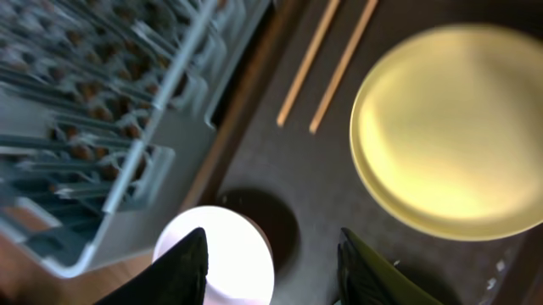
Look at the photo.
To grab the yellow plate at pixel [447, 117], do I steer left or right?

right

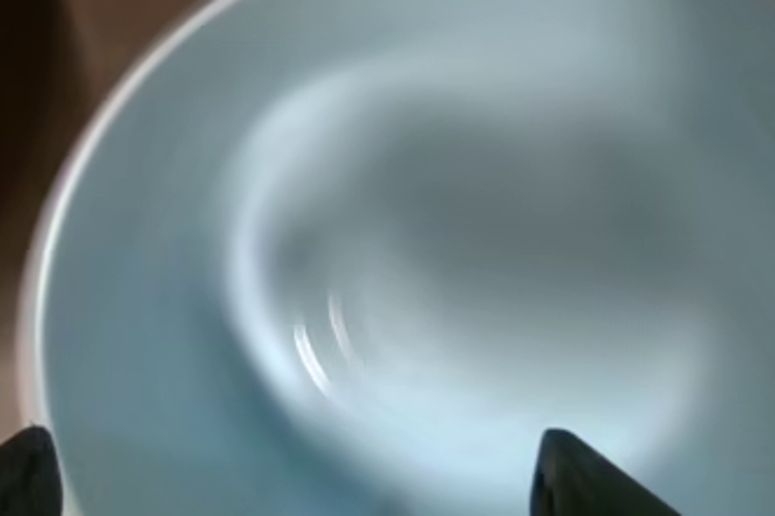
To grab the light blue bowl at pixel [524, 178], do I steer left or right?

right

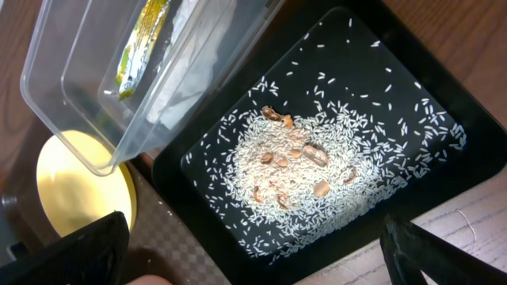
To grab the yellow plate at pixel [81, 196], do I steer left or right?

left

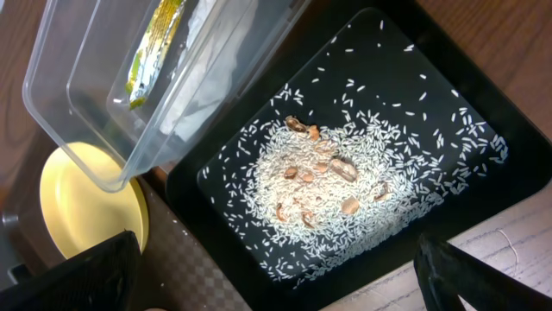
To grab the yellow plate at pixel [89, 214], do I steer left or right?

left

